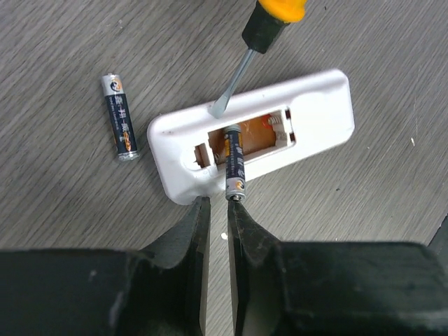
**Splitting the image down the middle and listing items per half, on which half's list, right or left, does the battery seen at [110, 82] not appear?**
right

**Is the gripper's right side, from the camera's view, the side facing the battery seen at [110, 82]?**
no

